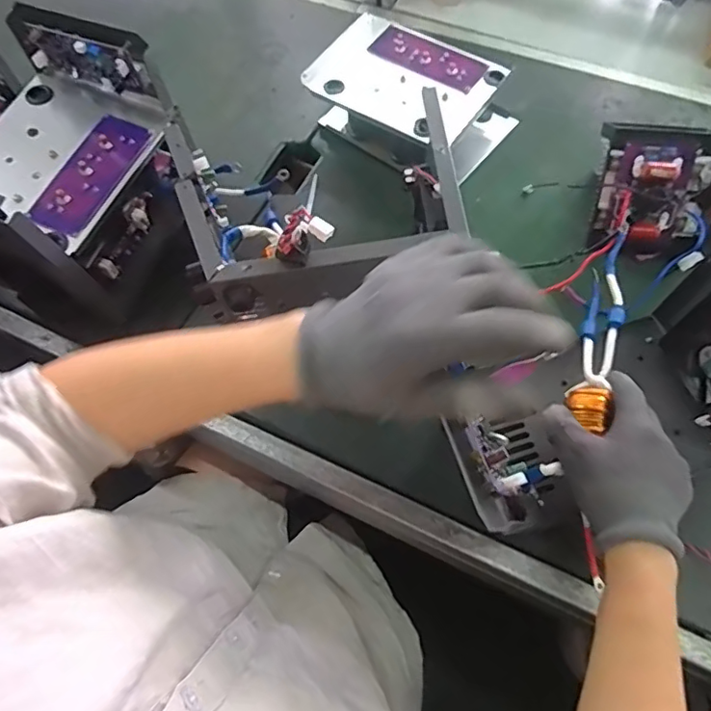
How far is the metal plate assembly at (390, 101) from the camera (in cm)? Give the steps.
Edge pixels: (311, 63), (503, 139)
True span ≈ 24.8 cm
Apparent span = √((503 − 311)² + (139 − 63)²) = 206 px
Focal length ≈ 550 px
Distance = focal length × true span ÷ apparent span = 550 × 24.8 ÷ 206 = 66.2 cm
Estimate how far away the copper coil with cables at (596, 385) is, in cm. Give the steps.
Edge pixels: (620, 228), (591, 433)
True span ≈ 18.3 cm
Apparent span = √((620 − 591)² + (433 − 228)²) = 207 px
Distance = focal length × true span ÷ apparent span = 550 × 18.3 ÷ 207 = 48.6 cm
